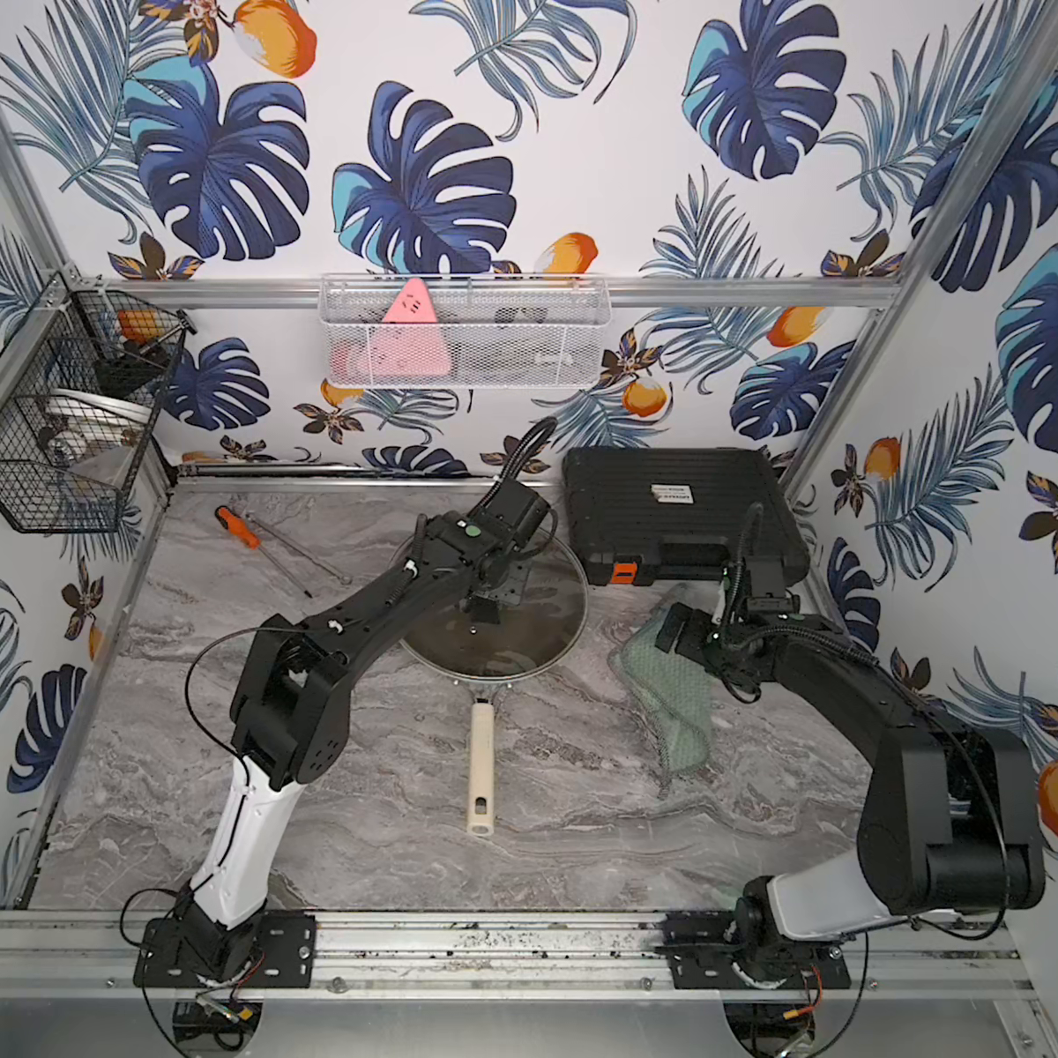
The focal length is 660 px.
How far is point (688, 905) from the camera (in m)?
0.798
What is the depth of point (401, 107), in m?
0.778
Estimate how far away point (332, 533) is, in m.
1.161
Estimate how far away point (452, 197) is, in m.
0.857
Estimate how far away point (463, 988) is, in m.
0.745
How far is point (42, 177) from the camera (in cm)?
83.9
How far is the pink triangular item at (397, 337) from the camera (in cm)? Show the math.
Actual size ≈ 10.7 cm
Edge pixels: (397, 297), (397, 377)
Size in pixels = 377 - 297 = 80 px
Depth = focal length * actual size / size in pixels = 660 * 10.7 / 80 = 88.3 cm
